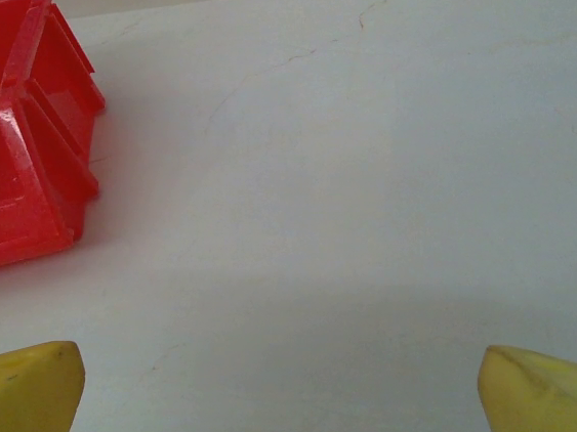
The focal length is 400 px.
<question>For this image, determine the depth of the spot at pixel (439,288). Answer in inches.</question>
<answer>6.8</answer>
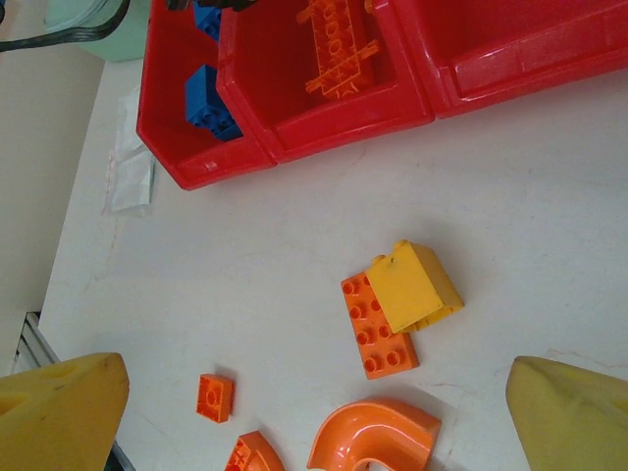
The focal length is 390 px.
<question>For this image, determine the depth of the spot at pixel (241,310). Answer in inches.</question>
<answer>12.8</answer>
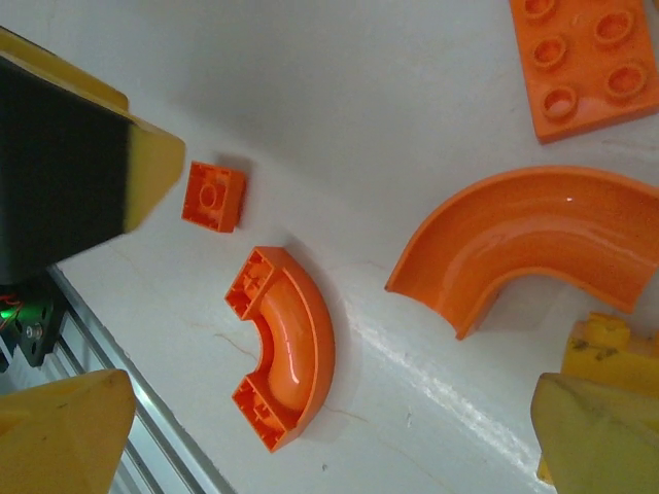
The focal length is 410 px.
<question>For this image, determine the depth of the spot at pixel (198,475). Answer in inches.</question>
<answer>8.9</answer>
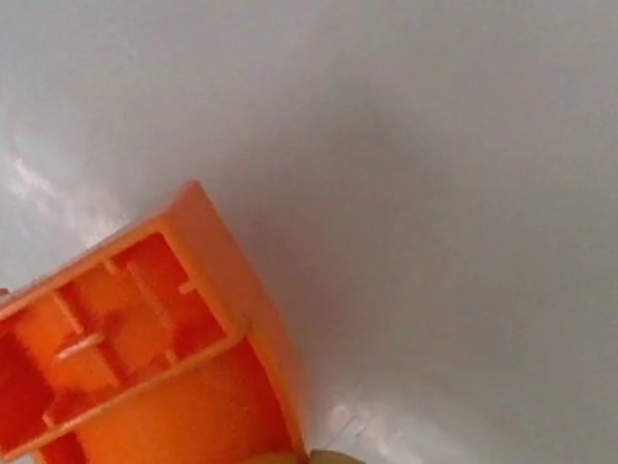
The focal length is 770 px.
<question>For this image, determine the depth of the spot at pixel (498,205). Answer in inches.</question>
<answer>4.3</answer>
